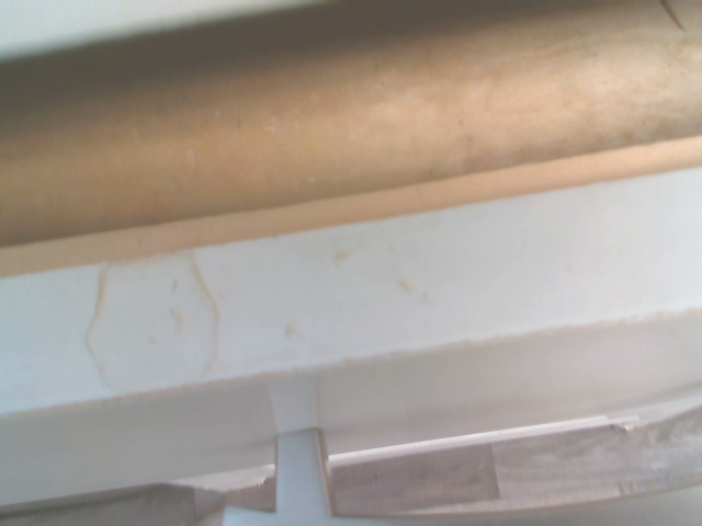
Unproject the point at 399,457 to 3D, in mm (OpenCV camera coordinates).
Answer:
(62, 264, 880)

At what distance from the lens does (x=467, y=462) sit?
87.0 cm

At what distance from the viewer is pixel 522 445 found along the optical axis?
2.862 ft

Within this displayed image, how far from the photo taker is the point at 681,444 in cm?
85.6

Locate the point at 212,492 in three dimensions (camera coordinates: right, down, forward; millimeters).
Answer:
(-185, 311, 886)

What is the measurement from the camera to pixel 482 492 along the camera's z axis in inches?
33.72

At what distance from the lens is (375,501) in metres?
0.863

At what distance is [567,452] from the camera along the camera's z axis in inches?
34.04

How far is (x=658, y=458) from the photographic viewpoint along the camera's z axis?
85.3cm

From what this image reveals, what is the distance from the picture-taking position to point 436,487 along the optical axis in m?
0.863

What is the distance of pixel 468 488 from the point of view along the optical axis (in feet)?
2.820
